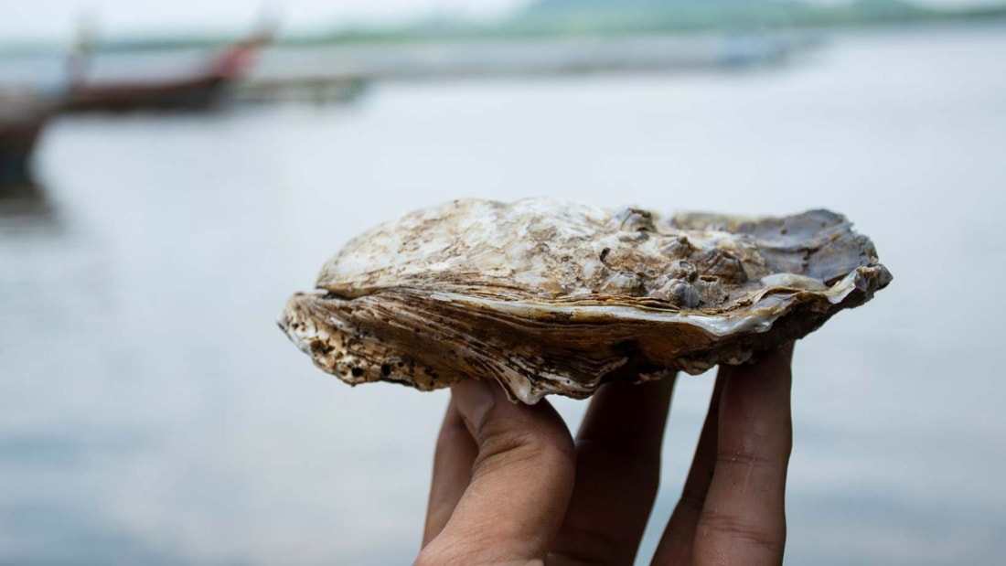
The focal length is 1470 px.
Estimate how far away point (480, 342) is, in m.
0.312
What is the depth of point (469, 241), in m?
0.325
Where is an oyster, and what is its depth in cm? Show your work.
Position in the image: (575, 294)
Edges: (283, 315), (887, 274)
Apparent size = √((887 - 283)² + (315 - 274)²) = 605 px
Physical size ≈ 13.0 cm
Depth = focal length · physical size / apparent size = 1470 · 13.0 / 605 = 31.6 cm
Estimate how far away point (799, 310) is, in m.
0.301
